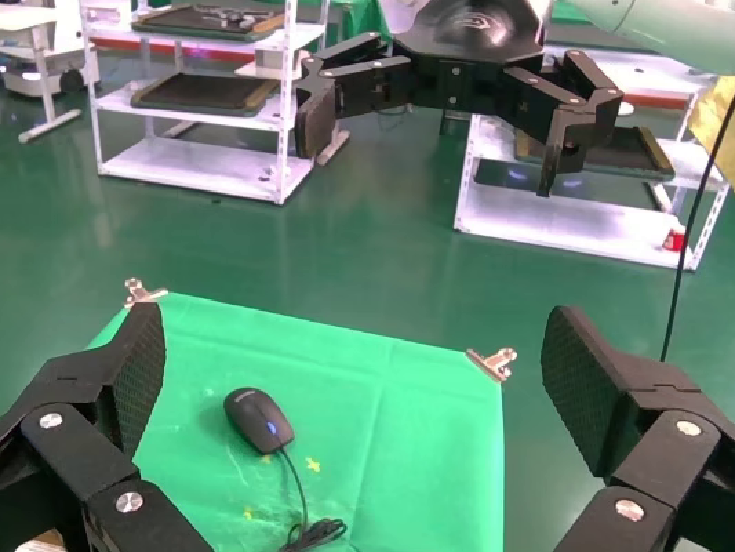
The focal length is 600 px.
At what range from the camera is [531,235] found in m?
2.54

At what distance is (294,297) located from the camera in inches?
82.86

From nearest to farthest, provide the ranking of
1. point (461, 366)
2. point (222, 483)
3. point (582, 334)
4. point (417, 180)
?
point (582, 334) → point (222, 483) → point (461, 366) → point (417, 180)

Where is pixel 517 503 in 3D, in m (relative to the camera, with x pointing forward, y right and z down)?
(1.469, 0.360, 0.550)

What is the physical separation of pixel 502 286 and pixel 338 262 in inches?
24.34

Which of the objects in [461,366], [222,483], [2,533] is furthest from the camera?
[461,366]

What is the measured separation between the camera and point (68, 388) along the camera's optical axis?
0.369 ft

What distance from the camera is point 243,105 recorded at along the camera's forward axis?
8.167 feet

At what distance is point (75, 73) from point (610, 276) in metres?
3.31

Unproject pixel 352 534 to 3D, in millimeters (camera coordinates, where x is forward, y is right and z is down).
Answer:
(705, -19, 307)

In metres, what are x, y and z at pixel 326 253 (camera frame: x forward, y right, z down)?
(2.370, -0.168, -0.089)

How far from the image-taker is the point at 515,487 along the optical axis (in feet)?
4.94

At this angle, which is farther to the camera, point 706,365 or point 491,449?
point 706,365

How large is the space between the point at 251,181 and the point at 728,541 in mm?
2792

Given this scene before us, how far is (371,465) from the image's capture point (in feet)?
2.61

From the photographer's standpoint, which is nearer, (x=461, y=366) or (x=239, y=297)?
(x=461, y=366)

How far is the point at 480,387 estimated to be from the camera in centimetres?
94.7

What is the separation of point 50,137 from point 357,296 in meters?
2.09

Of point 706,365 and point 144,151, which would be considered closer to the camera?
point 706,365

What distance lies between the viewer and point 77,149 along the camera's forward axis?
2999 mm

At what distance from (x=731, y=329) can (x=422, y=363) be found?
1.59 metres

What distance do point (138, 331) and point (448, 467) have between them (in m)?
0.73

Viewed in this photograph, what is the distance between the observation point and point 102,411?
0.374 feet
